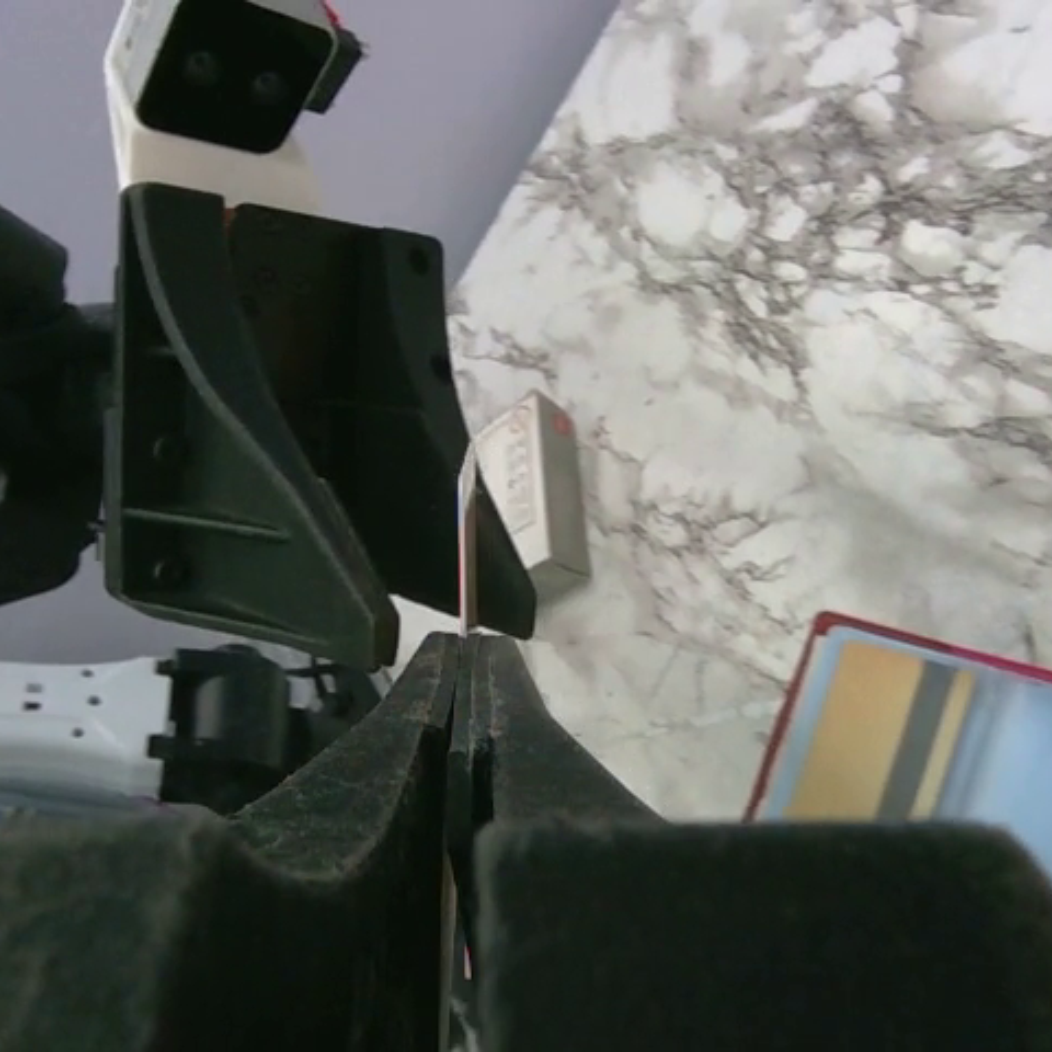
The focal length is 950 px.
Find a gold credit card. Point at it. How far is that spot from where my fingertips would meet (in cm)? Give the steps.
Where the fingertips would meet: at (469, 650), depth ≈ 14.9 cm
Gold credit card: at (884, 744), depth ≈ 35.0 cm
Ahead = object depth − fingertip depth = 35.0 − 14.9 = 20.1 cm
Right of the fingertips ≈ 14.4 cm
Down from the fingertips ≈ 6.0 cm
Straight-line distance = √(ahead² + right² + down²) = √(20.1² + 14.4² + 6.0²) = 25.4 cm
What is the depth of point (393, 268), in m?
0.257
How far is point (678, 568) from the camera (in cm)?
47.4
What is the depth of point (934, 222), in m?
0.425
